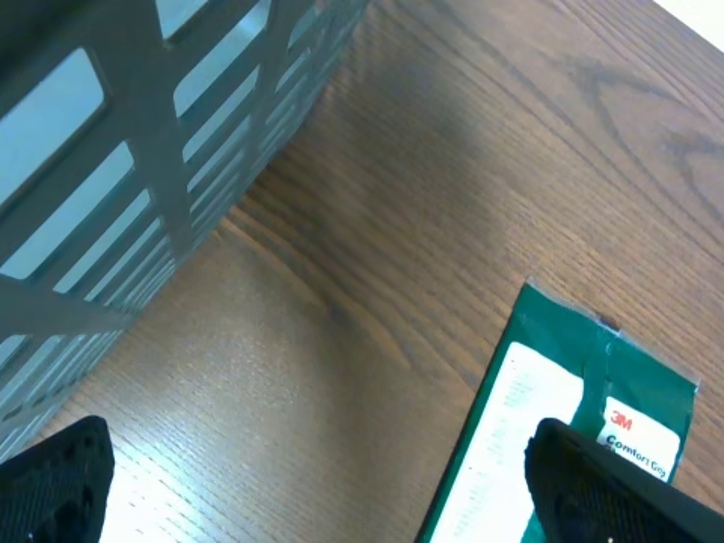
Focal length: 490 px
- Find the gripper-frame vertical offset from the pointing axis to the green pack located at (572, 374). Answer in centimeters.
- Go 11.9 centimeters down.
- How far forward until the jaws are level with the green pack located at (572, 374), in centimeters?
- 17.5 centimeters or so.
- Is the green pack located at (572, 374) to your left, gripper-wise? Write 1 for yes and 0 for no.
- 0
